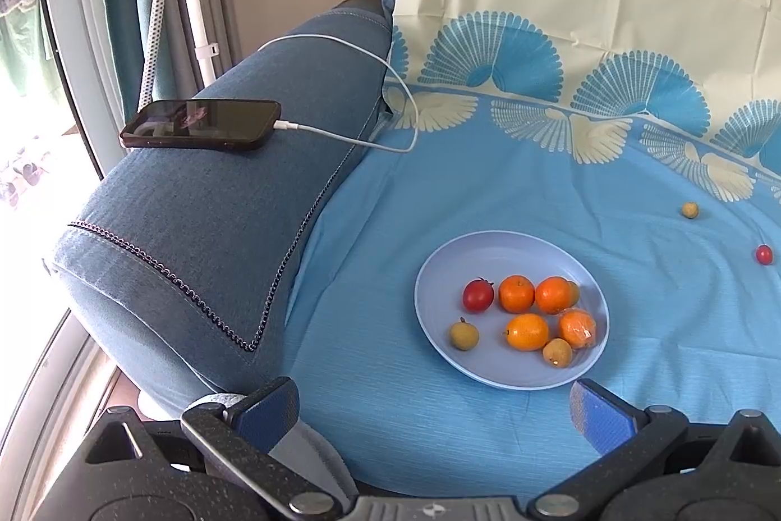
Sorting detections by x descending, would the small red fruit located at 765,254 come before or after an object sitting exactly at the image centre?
before

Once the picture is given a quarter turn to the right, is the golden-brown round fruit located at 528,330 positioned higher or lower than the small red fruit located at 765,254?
higher

